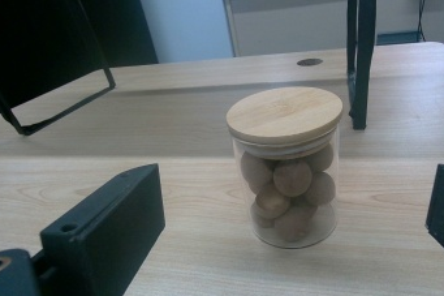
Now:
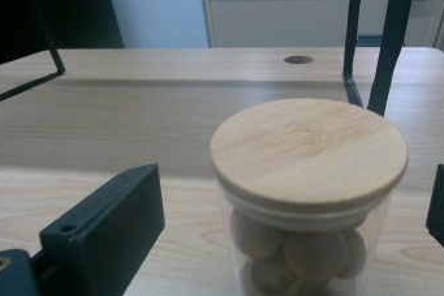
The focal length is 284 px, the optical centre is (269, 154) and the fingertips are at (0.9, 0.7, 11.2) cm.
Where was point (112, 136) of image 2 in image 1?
[157, 131]
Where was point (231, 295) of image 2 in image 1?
[246, 225]
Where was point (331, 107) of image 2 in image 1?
[304, 91]
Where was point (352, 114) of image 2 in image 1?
[315, 93]
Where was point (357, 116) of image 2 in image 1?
[318, 95]
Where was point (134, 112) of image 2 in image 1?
[172, 113]
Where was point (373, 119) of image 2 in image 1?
[328, 96]
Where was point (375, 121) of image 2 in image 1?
[328, 97]
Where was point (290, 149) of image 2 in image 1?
[272, 114]
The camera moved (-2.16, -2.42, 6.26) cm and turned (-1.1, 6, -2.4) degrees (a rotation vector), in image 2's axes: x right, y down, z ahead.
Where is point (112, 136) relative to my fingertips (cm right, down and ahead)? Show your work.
Match in image 1: (157, 131)
Lens distortion: small
Without the rotation = (157, 131) rotated by (1.1, -6, 2.4) degrees = (122, 119)
Parallax in y = 119 - 136 = -17 px
Pixels from centre = 119 - 154 = -35 px
Depth = (focal length · move down - pixels from centre · move ahead) / parallax = (284 · (-2.42) - (-35) · 6.26) / (-17) = (-687.28 - (-219.1)) / (-17) = -468.18 / (-17) = 27.5 cm
Right of the camera = (x - centre x) · depth / focal length = (112 - 269) · 27.5 / 284 = -15.2 cm
Down from the camera = (y - centre y) · depth / focal length = (136 - 154) · 27.5 / 284 = -1.7 cm
From the fingertips = (right, down, depth) - fingertips = (-15.2, -1.7, 27.5) - (0.9, 0.7, 11.2) = (-16.1, -2.4, 16.3) cm
Between the fingers? no
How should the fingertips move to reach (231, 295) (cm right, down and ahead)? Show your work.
Match in image 1: (246, 225)
Lens distortion: small
Without the rotation = (246, 225) rotated by (1.1, -6, 2.4) degrees = (213, 219)
Parallax in y = 219 - 295 = -76 px
Pixels from centre = 219 - 154 = 65 px
Depth = (focal length · move down - pixels from centre · move ahead) / parallax = (284 · (-2.42) - 65 · 6.26) / (-76) = (-687.28 - 406.9) / (-76) = -1094.18 / (-76) = 14.4 cm
Right of the camera = (x - centre x) · depth / focal length = (231 - 269) · 14.4 / 284 = -1.9 cm
Down from the camera = (y - centre y) · depth / focal length = (295 - 154) · 14.4 / 284 = 7.1 cm
From the fingertips = (right, down, depth) - fingertips = (-1.9, 7.1, 14.4) - (0.9, 0.7, 11.2) = (-2.8, 6.4, 3.2) cm
Between the fingers? no
